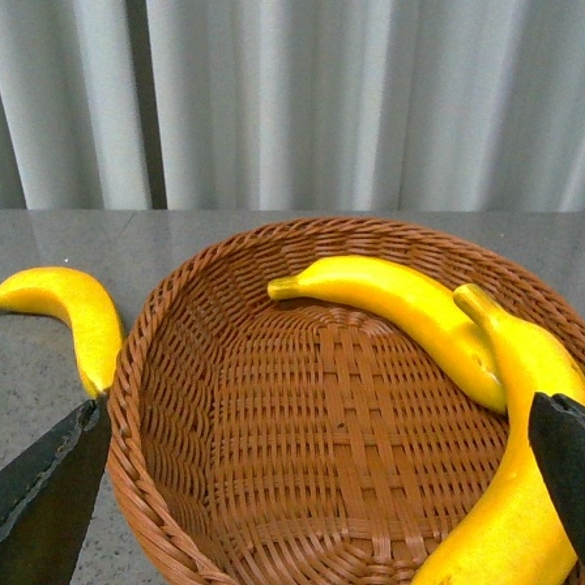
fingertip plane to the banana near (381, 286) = 247mm
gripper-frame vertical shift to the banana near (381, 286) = 112mm down
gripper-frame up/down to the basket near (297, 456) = 146mm down
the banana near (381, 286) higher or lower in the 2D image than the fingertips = higher
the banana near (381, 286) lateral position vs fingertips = 76mm to the right
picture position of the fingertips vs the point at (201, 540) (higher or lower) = higher
